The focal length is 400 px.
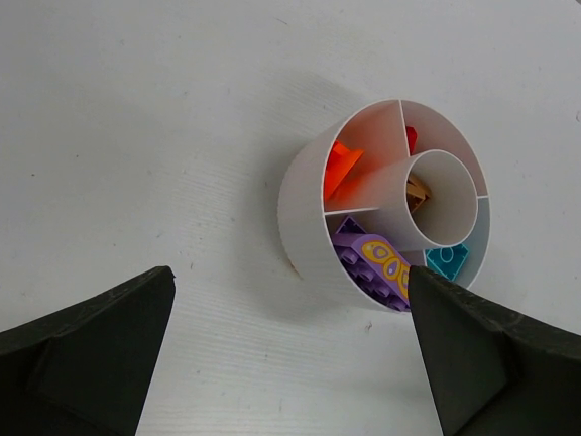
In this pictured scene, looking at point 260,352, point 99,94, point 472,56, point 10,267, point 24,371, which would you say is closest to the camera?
point 24,371

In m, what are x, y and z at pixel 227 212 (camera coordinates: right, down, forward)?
(-0.048, -0.004, 0.302)

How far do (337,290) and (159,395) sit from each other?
0.140m

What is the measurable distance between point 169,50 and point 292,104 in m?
0.103

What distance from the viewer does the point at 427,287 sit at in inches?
4.95

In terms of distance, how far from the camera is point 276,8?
345mm

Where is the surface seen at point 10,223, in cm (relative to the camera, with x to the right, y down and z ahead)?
(-16.9, 0.3, 24.2)

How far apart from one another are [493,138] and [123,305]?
0.458m

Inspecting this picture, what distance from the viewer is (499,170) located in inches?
17.71

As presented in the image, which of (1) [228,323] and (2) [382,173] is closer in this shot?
(2) [382,173]

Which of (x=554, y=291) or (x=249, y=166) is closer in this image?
(x=249, y=166)

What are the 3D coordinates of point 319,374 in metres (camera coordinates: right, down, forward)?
(0.024, 0.128, 0.317)

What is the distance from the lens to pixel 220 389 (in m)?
0.283

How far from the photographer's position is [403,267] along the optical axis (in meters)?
0.230

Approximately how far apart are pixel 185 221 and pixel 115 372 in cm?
18.8

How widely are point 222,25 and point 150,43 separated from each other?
0.199ft

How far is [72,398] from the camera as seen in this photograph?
8.6 cm

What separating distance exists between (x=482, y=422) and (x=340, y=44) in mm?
351

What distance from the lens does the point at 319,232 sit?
23.4cm

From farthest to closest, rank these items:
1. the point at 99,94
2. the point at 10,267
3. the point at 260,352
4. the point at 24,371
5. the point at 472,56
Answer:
1. the point at 472,56
2. the point at 260,352
3. the point at 99,94
4. the point at 10,267
5. the point at 24,371

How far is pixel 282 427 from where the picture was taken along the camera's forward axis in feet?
0.980

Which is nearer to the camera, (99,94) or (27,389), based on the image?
(27,389)

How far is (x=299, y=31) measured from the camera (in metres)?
0.352
